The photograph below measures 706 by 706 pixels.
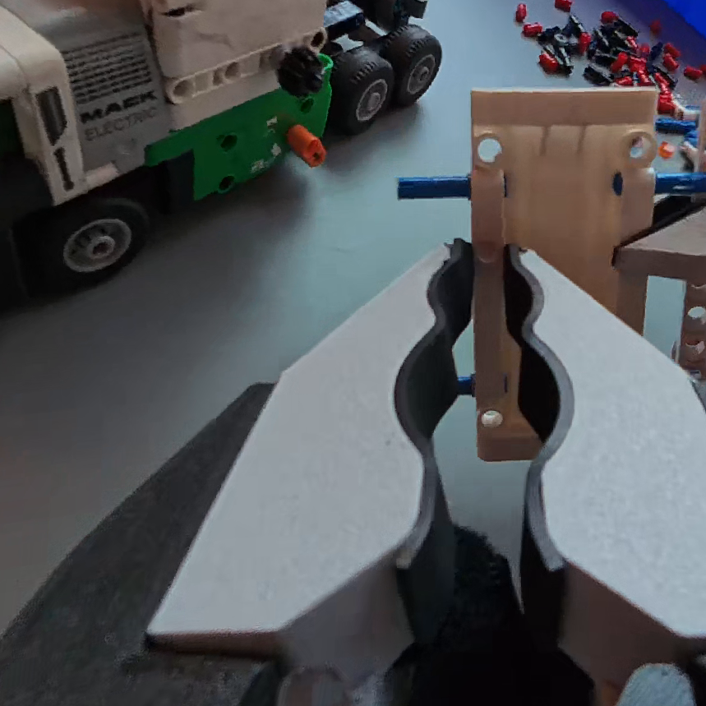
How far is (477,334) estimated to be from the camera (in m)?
0.149

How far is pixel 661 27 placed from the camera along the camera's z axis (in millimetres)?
378

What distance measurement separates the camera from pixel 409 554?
0.072m

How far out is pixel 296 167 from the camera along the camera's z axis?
246 mm

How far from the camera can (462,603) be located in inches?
6.66

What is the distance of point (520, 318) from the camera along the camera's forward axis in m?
0.123

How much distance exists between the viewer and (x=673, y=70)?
1.145 feet

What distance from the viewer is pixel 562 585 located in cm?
6.8

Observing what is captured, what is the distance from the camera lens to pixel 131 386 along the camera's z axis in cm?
19.0
